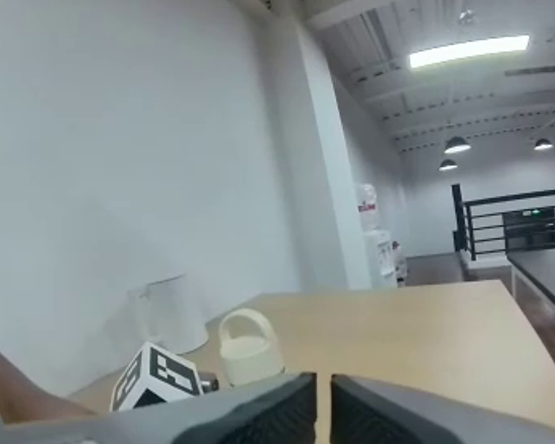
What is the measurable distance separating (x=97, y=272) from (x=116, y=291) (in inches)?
3.07

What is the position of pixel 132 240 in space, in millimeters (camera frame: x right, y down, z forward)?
(-451, 47, 722)

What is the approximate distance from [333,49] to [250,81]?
170.6 centimetres

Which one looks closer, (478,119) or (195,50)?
(195,50)

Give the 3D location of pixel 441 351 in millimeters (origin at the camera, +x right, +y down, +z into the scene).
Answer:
(311, 245, 358)

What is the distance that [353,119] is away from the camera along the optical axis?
9.980 feet

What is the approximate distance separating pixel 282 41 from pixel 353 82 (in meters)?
2.06

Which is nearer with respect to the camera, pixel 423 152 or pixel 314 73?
pixel 314 73

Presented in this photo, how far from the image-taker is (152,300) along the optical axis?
2.044ft

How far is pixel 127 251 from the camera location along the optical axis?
0.70m

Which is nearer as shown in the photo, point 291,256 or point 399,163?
point 291,256

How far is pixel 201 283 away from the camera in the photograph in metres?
0.89

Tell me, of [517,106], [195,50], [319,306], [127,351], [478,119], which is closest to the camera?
[127,351]

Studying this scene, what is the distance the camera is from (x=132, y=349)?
630 mm

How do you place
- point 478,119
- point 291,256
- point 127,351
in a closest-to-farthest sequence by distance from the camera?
point 127,351 → point 291,256 → point 478,119

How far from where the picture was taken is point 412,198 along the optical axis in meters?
4.76

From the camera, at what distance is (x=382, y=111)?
4116 millimetres

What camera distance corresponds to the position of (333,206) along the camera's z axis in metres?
1.41

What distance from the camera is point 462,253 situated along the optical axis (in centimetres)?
325.7

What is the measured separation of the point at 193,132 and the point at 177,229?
0.41 metres

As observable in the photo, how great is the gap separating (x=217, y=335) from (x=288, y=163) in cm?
110.6

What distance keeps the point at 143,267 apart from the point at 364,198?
5.841ft

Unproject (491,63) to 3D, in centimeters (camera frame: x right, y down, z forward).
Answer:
(262.4, -220.9, 219.5)
